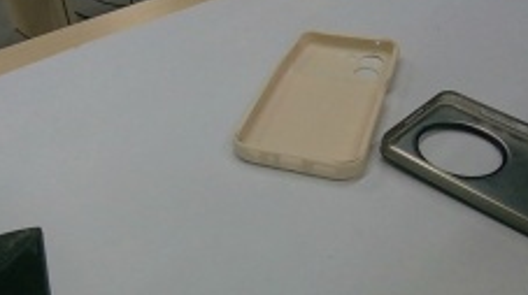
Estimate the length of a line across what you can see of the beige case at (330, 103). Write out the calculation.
Real size ≈ 8.2 cm
Edge pixels: (266, 85), (376, 117)
Size in the image = √((376 - 266)² + (117 - 85)²) = 115 px
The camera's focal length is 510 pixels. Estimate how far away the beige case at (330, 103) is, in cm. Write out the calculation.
Depth = focal length × real size / size in the image = 510 × 8.2 / 115 = 36.4 cm
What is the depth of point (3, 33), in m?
2.047
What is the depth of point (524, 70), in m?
0.378
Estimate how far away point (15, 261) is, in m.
0.077
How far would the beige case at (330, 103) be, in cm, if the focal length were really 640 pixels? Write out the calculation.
Depth = focal length × real size / size in the image = 640 × 8.2 / 115 = 45.6 cm
